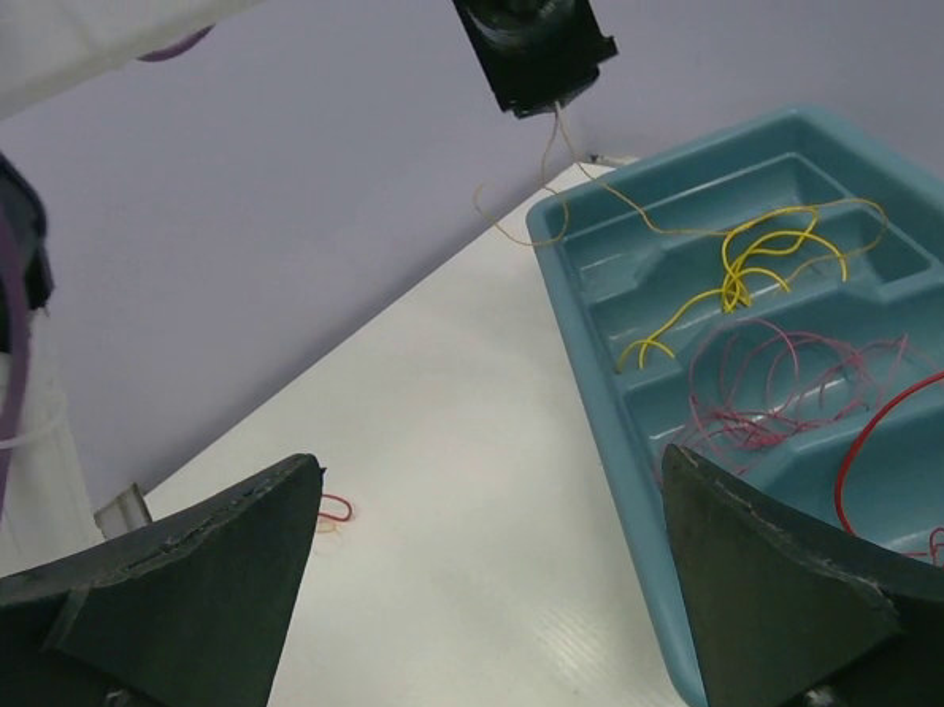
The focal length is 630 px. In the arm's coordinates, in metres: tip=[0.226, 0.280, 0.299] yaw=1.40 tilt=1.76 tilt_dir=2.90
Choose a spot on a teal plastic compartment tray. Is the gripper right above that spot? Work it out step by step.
Teal plastic compartment tray: pixel (936, 284)
Spot straight below the gripper: below the picture
Offset right in the picture ≈ 0.252 m
Offset up in the picture ≈ 0.284 m
Picture right, in the arm's axes = (cos(yaw), sin(yaw)) = (cos(1.40), sin(1.40)) = (0.170, 0.985)
Picture up, in the arm's axes = (-sin(yaw), cos(yaw)) = (-0.985, 0.170)
Move = offset right * picture right + offset up * picture up = 0.252 * (0.170, 0.985) + 0.284 * (-0.985, 0.170) = (-0.237, 0.296) m
Goal = tip + move = (0.226, 0.280) + (-0.237, 0.296) = (-0.011, 0.576) m
Distance to move = sqrt((-0.237)^2 + 0.296^2) = 0.379 m
Lined up (within 0.02 m)? 0.379 >= 0.02, so no
